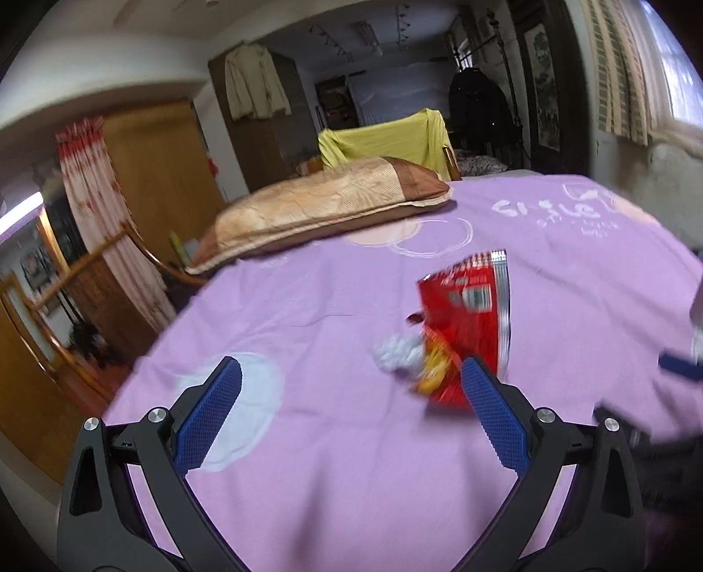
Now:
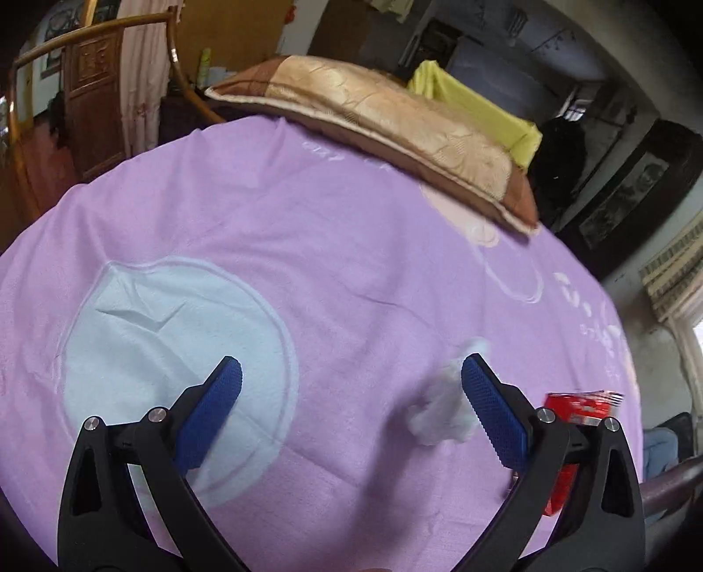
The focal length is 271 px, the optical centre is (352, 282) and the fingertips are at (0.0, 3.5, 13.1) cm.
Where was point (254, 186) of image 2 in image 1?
[240, 307]
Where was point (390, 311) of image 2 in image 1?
[323, 321]
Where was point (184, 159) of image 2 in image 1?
[193, 316]
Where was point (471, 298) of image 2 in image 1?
[388, 282]
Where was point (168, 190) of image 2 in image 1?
[193, 334]
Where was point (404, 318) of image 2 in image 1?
[331, 320]
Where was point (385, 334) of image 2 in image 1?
[321, 333]
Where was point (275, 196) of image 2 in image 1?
[253, 305]
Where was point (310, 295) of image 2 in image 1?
[282, 338]
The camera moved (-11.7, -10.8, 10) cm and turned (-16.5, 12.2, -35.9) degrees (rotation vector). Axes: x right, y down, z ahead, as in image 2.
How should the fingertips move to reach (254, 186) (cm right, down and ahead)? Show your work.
In image 1: (240, 307)
Lens distortion: too large to triangulate
Depth by eye ~ 23.5 cm
Right of the camera ~ -9.3 cm
Down from the camera ~ -9.1 cm
Offset = (right, down, depth) - fingertips = (-9.3, -9.1, 23.5) - (0.0, 3.5, 13.1) = (-9.3, -12.6, 10.4) cm
Between the fingers? no
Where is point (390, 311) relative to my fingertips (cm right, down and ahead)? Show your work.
In image 1: (323, 321)
Lens distortion: small
Corrected for the turn = (323, 321) rotated by (16.5, -12.2, 35.9) degrees = (271, 203)
Parallax in x = 271 - 390 = -119 px
Pixels from centre = 271 - 352 = -81 px
Depth = (focal length * move right - pixels from centre * move ahead) / parallax = (271 * (-11.7) - (-81) * 10) / (-119) = (-3170.7 - (-810)) / (-119) = -2360.7 / (-119) = 19.8 cm
Right of the camera = (x - centre x) * depth / focal length = (390 - 352) * 19.8 / 271 = 2.8 cm
Down from the camera = (y - centre y) * depth / focal length = (311 - 282) * 19.8 / 271 = 2.1 cm
Offset = (right, down, depth) - fingertips = (2.8, 2.1, 19.8) - (0.0, 3.5, 13.1) = (2.8, -1.4, 6.7) cm
Between the fingers? no
